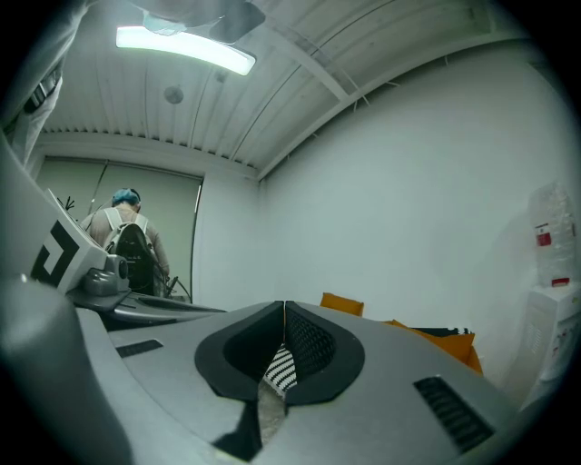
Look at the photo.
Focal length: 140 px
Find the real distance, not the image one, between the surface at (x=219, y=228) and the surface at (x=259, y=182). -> about 110.1 cm
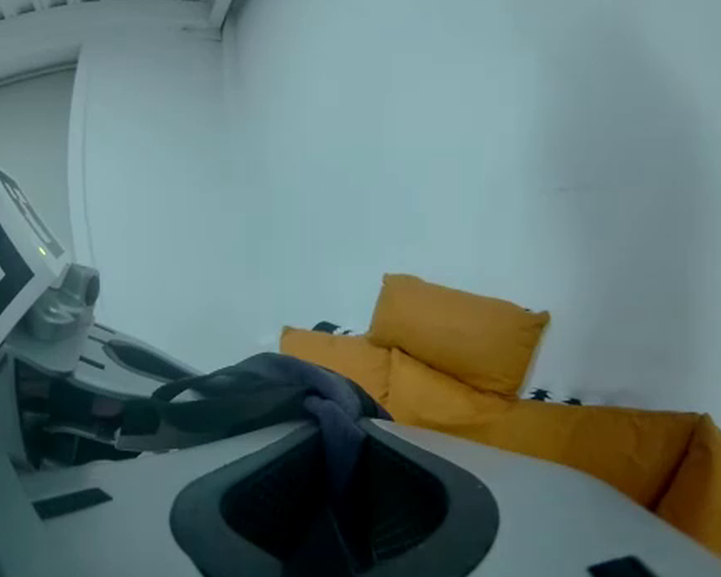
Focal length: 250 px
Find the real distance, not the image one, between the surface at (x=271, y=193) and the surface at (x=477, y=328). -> about 102.7 cm
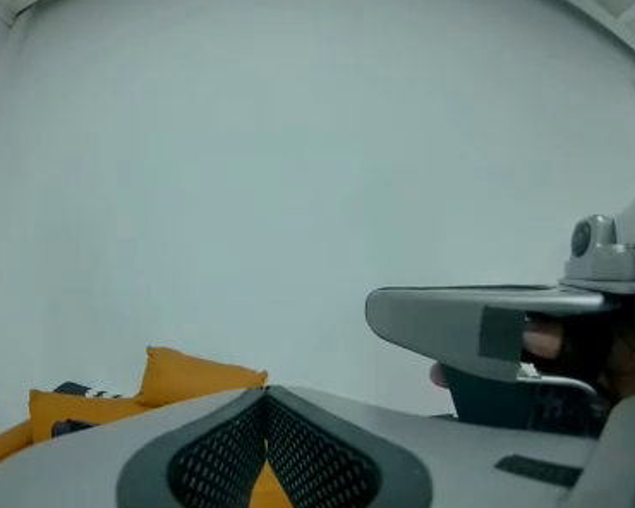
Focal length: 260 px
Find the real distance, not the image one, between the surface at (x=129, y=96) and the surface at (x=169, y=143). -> about 28.5 cm
